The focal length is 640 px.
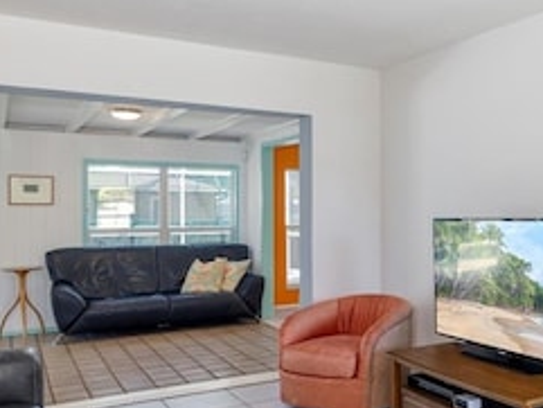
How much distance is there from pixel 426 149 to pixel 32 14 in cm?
260

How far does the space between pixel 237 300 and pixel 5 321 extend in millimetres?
2378

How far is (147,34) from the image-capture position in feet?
15.1

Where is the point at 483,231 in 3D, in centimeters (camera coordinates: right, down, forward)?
(117, 15, 338)

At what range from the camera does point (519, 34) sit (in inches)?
144

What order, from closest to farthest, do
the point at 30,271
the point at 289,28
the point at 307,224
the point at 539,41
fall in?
1. the point at 539,41
2. the point at 289,28
3. the point at 307,224
4. the point at 30,271

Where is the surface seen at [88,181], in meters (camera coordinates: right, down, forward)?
(-2.01, -0.25, 8.34)

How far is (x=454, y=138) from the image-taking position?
429 centimetres

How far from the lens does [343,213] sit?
518 centimetres

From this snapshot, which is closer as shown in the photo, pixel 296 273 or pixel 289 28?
pixel 289 28

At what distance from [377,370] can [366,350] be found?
0.50 feet

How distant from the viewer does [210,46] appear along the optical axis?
479 centimetres

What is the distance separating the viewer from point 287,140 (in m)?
7.55

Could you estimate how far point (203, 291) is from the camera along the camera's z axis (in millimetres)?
7740

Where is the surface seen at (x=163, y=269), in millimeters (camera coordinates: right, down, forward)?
(-1166, 773, 8035)

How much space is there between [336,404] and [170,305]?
12.1 feet

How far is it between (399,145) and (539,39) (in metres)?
1.71

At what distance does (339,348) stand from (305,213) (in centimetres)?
139

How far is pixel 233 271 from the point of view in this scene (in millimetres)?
7860

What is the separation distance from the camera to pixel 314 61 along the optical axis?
510 cm

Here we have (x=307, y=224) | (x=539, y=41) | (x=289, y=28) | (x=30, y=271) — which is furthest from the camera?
(x=30, y=271)

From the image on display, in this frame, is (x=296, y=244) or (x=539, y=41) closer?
(x=539, y=41)

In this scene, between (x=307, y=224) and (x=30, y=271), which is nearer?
(x=307, y=224)
